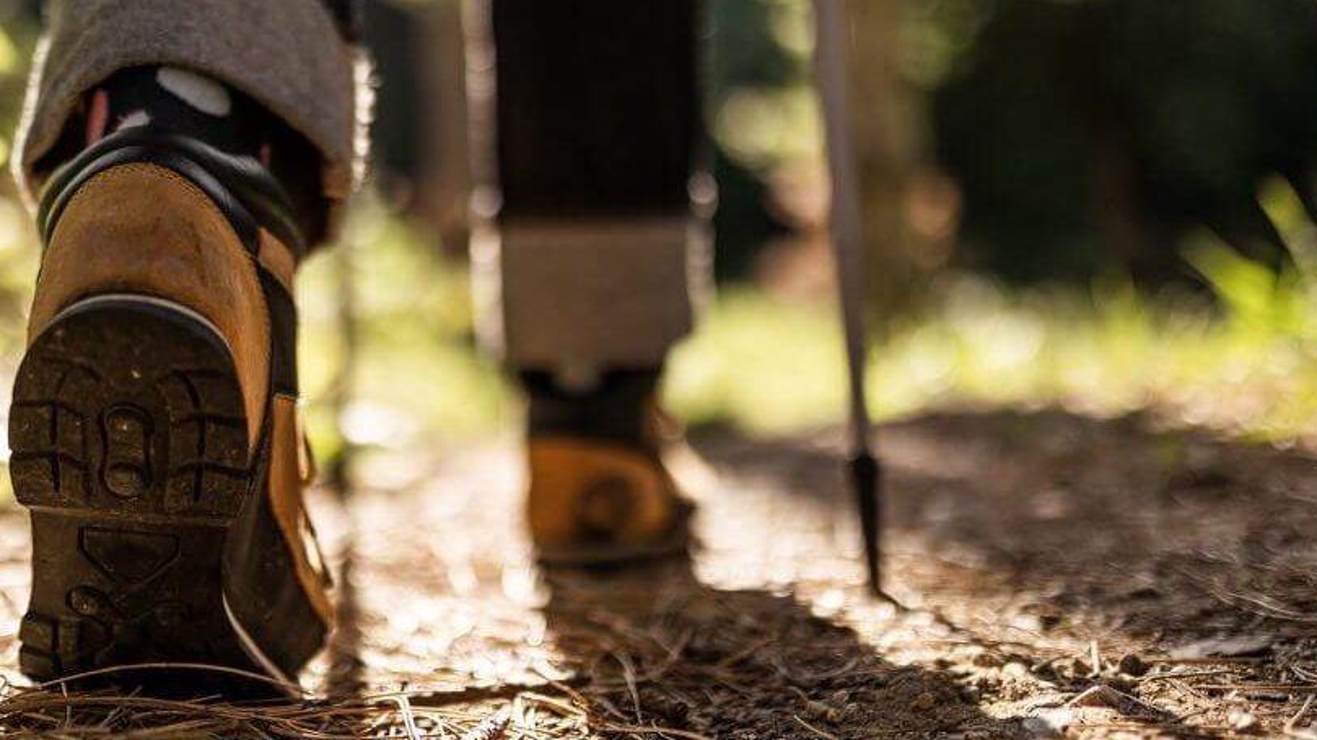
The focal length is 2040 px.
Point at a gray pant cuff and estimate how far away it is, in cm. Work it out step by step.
Position in the image: (588, 291)
Opposite edges: (476, 300), (708, 278)
Size in the image = √((708 - 476)² + (300 - 278)²) = 233 px
True size ≈ 13.1 cm
Distance = focal length × true size / size in the image = 2040 × 13.1 / 233 = 114.7 cm
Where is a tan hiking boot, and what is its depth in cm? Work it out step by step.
Position in the image: (166, 425)
Opposite edges: (155, 135), (176, 682)
Size in the image = √((176 - 155)² + (682 - 135)²) = 547 px
True size ≈ 20.3 cm
Distance = focal length × true size / size in the image = 2040 × 20.3 / 547 = 75.7 cm
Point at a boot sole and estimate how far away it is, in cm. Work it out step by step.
Position in the image: (142, 504)
Opposite edges: (101, 296), (183, 690)
Size in the image = √((183 - 101)² + (690 - 296)²) = 402 px
True size ≈ 14.7 cm
Distance = focal length × true size / size in the image = 2040 × 14.7 / 402 = 74.6 cm
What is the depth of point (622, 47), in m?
1.15
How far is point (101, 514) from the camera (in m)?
0.75
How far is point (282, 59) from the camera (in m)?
0.82
